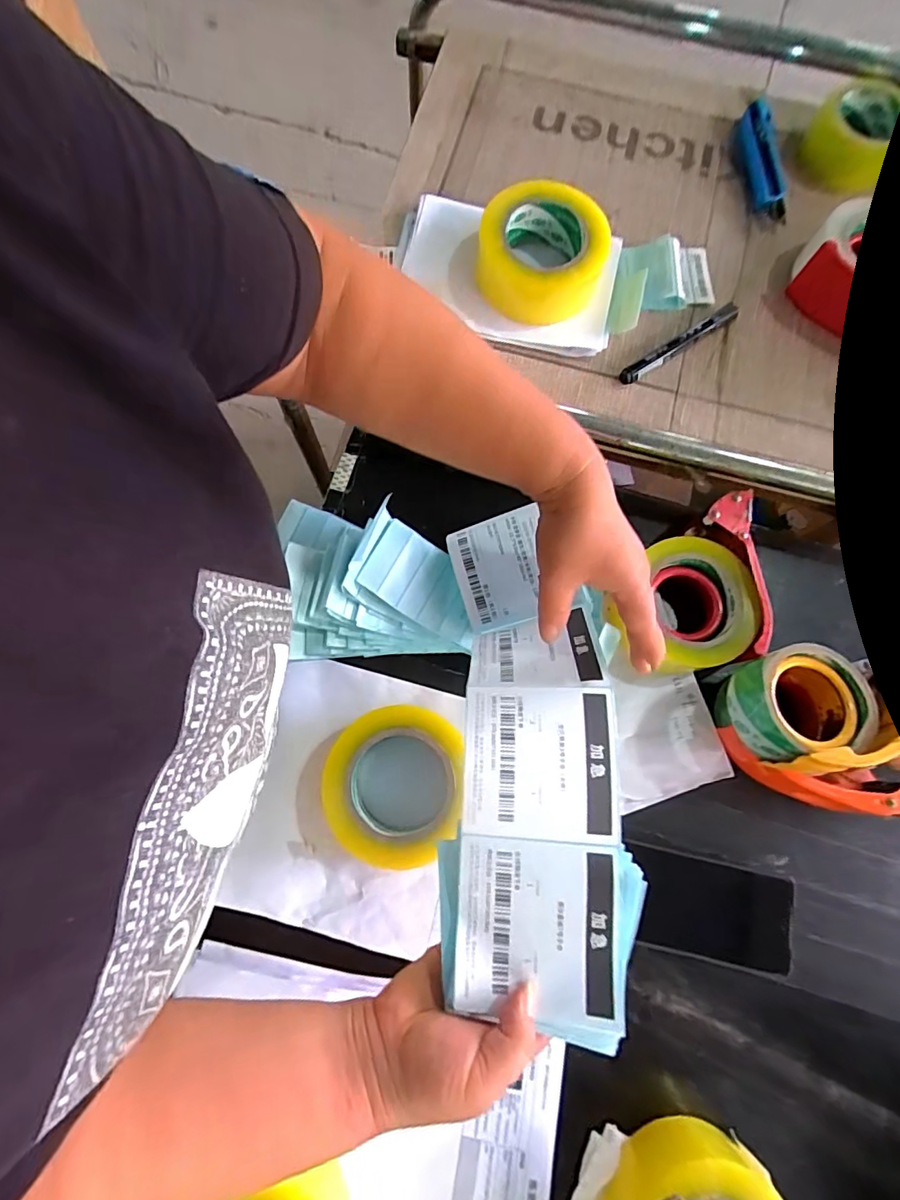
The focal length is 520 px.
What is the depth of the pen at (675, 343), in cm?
51.2
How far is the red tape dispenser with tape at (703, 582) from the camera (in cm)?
47.2
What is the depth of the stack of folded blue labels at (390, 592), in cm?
46.7
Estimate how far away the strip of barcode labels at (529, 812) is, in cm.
37.9
